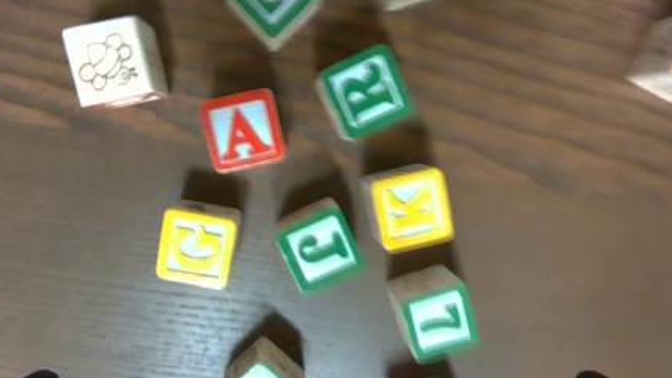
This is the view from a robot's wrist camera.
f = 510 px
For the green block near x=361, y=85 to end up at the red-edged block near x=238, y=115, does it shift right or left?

left

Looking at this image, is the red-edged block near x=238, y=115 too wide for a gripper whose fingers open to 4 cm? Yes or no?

no

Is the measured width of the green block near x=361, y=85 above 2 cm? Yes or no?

yes

